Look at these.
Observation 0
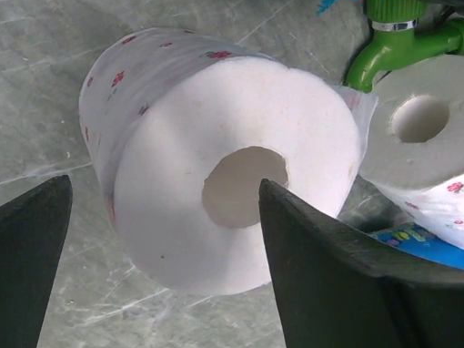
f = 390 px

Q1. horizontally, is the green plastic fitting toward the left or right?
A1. right

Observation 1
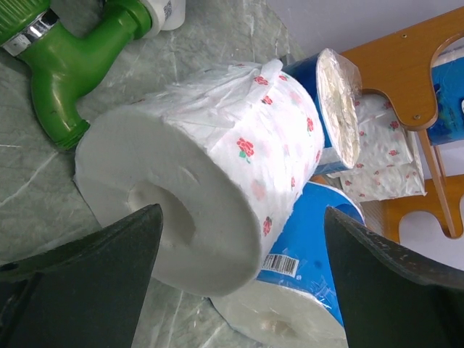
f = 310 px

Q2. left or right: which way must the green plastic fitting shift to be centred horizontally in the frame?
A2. right

